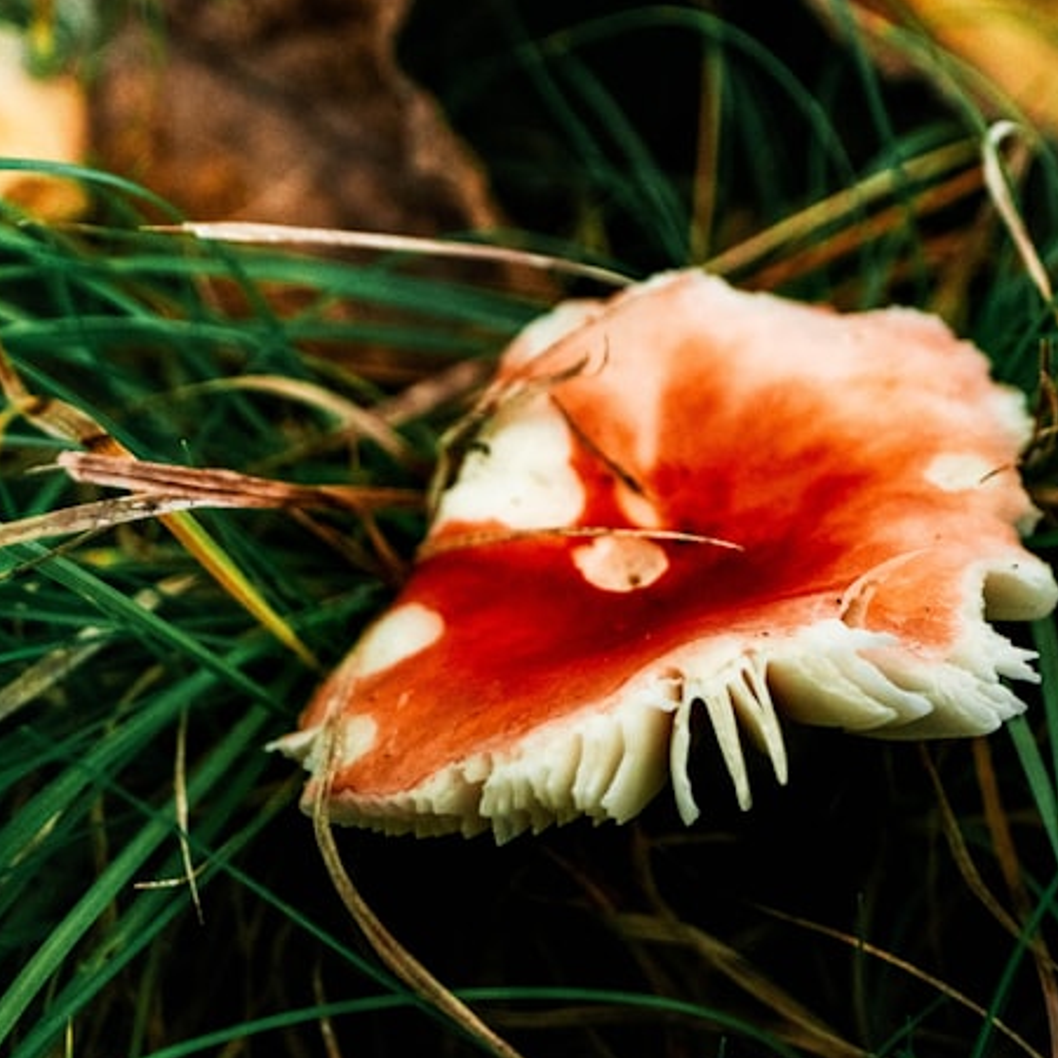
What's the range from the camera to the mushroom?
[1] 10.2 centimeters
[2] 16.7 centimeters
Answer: [2]
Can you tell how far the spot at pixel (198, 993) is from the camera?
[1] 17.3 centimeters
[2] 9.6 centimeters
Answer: [1]
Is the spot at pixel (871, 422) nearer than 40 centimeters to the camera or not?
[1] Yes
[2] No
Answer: [1]
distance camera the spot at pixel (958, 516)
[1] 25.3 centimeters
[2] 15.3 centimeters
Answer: [2]
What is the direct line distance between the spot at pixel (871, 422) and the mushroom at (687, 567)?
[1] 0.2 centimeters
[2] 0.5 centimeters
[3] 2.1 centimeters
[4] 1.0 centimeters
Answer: [3]
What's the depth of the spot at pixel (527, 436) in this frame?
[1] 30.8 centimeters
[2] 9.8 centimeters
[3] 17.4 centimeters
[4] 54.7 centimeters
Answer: [3]
